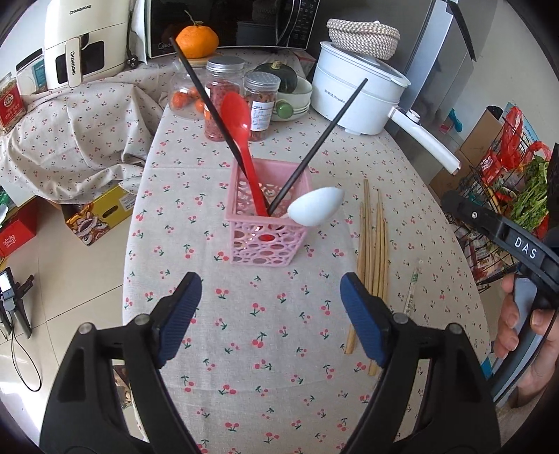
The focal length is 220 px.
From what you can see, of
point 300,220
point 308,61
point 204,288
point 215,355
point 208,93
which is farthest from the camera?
point 308,61

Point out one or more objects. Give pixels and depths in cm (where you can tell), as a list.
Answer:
- orange [197,41]: 26.0 cm
- white spoon [316,211]: 13.8 cm
- microwave [227,24]
- cream air fryer [83,38]
- cherry-print tablecloth [266,348]: 19.6 cm
- red spoon [241,129]: 17.8 cm

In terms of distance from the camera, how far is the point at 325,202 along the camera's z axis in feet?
0.43

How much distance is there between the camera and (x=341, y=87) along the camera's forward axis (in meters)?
0.37

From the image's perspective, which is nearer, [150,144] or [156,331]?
[156,331]

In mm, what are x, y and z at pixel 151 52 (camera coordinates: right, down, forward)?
(-250, -350, 295)

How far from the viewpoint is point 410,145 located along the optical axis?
0.88 m

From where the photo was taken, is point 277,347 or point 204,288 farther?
point 204,288

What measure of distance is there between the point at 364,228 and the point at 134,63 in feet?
2.09

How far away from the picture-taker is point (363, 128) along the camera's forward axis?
43.7 cm

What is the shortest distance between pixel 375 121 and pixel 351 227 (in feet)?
0.96

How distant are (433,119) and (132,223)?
1158 mm

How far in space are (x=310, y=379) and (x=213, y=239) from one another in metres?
0.20

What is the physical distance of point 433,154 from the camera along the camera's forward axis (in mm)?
367

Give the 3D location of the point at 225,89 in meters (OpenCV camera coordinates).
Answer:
(-0.066, -0.196, 0.276)

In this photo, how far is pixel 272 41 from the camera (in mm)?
429

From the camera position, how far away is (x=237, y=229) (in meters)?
0.18

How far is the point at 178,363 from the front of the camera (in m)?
0.17
